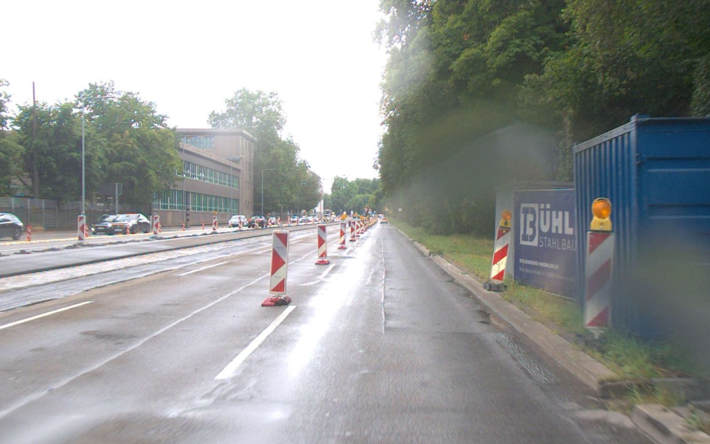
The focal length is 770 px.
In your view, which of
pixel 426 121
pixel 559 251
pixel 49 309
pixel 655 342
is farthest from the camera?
pixel 426 121

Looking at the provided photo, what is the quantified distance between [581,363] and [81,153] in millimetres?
63558

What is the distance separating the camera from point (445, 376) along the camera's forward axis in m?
7.48

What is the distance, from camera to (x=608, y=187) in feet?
30.4

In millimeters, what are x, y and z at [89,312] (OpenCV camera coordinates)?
(-4054, 1319, 12047)

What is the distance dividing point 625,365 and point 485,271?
36.8 ft

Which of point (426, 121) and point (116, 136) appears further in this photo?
point (116, 136)

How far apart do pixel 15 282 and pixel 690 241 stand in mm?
14749

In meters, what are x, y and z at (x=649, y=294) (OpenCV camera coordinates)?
(3.14, 0.74, 8.06)

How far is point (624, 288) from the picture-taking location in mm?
8855

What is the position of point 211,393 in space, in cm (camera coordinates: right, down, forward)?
(-123, 141, 675)

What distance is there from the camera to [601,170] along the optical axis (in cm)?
959

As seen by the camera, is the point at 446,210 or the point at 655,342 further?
the point at 446,210

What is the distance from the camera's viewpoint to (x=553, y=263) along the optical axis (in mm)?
13703

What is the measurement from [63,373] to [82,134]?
200ft

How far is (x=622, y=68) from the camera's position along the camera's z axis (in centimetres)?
1887

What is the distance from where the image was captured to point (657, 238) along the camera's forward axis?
8053 millimetres

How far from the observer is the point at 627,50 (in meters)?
17.5

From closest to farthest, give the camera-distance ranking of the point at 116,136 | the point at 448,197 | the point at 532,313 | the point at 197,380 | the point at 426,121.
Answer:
the point at 197,380, the point at 532,313, the point at 448,197, the point at 426,121, the point at 116,136

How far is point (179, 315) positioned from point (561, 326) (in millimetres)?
5820

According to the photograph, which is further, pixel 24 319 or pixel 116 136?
pixel 116 136

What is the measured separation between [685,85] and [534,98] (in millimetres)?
6461

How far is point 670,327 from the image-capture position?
8.03 meters
